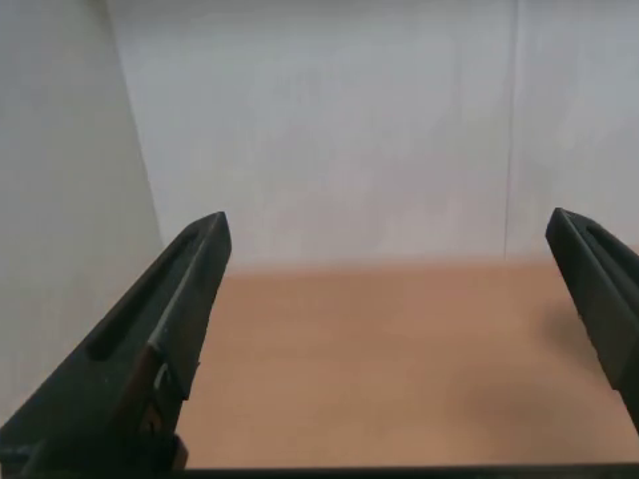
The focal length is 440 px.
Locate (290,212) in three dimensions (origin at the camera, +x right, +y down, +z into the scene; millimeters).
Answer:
(-59, -59, 954)

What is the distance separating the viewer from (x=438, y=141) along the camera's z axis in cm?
86.3

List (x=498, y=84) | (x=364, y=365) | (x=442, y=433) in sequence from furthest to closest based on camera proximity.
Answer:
(x=498, y=84), (x=364, y=365), (x=442, y=433)

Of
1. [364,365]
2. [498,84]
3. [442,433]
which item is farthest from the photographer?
[498,84]

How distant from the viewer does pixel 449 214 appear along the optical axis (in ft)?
3.01

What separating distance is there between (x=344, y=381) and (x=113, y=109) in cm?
66.8

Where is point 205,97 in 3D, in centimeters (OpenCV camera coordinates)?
(-22.3, -28.1, 88.2)

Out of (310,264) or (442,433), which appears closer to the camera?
(442,433)

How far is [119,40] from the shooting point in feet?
2.83

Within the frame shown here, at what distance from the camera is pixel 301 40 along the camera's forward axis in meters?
0.82

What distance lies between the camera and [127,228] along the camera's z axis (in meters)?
0.89

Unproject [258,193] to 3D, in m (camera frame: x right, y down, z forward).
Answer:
(-0.126, -0.098, 0.946)

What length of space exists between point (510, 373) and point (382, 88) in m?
0.57

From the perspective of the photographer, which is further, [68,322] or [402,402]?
[68,322]

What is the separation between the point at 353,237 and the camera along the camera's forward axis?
0.96m

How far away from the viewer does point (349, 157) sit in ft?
2.94

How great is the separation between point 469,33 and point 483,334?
0.55m

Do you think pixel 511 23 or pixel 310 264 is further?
pixel 310 264

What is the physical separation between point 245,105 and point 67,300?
47.1 cm

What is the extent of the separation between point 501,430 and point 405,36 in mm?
686

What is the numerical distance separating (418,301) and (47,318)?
0.59m

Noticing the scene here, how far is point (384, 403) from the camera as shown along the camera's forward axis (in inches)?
21.47

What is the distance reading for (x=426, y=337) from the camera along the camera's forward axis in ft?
2.20
